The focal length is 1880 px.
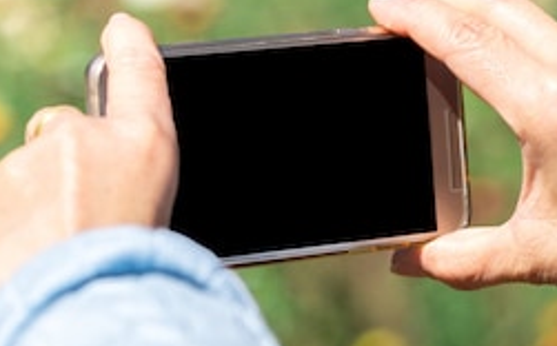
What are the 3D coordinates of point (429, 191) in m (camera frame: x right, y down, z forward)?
(0.10, 0.01, 1.30)

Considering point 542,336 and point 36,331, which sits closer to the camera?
point 36,331

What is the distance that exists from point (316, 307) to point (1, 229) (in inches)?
79.4

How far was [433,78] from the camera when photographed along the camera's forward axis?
128cm

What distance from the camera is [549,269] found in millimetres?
1235

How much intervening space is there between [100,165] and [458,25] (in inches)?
16.3

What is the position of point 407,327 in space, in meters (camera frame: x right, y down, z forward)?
(0.19, 0.23, 2.84)

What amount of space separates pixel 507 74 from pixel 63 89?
5.24ft

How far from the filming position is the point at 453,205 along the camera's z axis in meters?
1.30

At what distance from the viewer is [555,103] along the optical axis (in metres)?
1.20

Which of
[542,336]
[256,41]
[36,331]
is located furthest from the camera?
[542,336]

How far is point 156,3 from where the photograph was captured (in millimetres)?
2916

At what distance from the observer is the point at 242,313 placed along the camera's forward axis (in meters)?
0.79

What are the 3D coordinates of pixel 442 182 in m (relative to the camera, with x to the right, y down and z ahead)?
(0.11, 0.01, 1.31)

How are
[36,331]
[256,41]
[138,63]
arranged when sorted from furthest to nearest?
[256,41] > [138,63] > [36,331]

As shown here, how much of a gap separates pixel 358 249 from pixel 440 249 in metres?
0.06

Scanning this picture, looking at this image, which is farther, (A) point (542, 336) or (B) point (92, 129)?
(A) point (542, 336)

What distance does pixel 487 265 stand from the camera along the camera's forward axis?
4.09ft

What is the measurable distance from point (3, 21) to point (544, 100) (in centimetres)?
181

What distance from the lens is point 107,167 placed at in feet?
2.84

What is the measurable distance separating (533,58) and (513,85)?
0.08ft

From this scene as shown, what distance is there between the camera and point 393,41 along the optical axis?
126 cm
